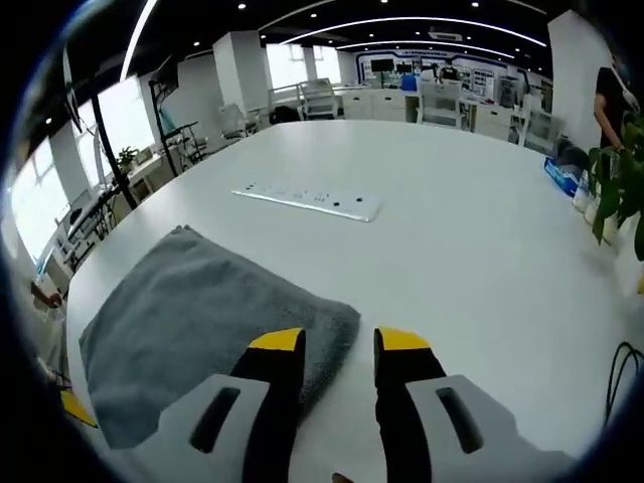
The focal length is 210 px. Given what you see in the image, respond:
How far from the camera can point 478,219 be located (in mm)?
245

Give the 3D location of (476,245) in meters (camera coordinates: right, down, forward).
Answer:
(0.170, 0.011, 0.214)

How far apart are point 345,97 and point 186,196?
2533 mm

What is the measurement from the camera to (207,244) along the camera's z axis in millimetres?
277

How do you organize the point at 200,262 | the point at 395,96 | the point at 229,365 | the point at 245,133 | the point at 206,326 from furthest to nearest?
the point at 245,133 > the point at 395,96 > the point at 200,262 > the point at 206,326 > the point at 229,365

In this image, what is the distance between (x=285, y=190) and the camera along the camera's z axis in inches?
14.44

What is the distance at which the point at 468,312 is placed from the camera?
0.16 m

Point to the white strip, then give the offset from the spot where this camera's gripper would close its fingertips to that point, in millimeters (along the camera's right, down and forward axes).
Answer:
(307,200), offset (-51, -110, 202)

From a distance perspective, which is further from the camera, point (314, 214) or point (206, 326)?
point (314, 214)

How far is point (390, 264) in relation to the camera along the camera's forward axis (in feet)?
0.70

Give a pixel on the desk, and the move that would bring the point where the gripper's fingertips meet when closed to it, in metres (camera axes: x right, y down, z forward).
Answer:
(473, 252), offset (0.148, -0.037, 0.078)

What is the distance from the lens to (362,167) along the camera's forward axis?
40.0 cm

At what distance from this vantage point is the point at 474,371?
0.12 meters

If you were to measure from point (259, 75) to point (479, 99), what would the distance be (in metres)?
4.09

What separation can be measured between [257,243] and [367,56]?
7229 millimetres

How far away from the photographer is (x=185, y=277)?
23.1 cm

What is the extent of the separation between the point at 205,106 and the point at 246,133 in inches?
79.88

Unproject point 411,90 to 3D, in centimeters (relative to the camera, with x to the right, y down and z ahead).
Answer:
(113.4, -212.6, 244.2)

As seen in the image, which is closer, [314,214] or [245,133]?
[314,214]
